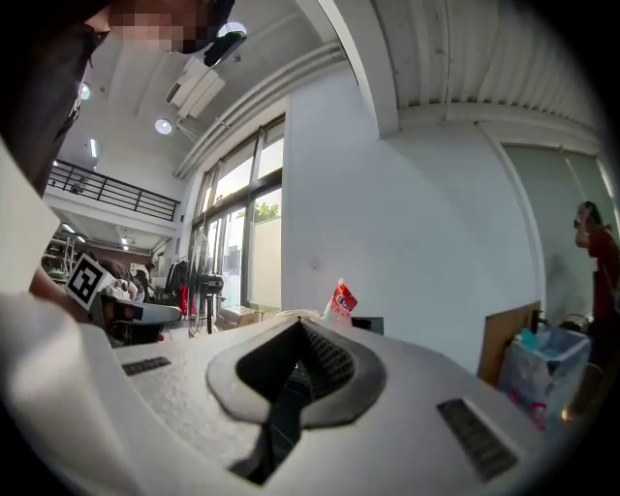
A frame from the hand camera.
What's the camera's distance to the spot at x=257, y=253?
2.23 m.

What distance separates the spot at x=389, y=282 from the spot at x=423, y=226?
0.51 m.

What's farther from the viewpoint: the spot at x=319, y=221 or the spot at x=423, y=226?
The spot at x=319, y=221.

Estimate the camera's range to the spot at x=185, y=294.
2.46 m.

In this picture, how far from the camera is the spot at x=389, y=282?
1.00 m.

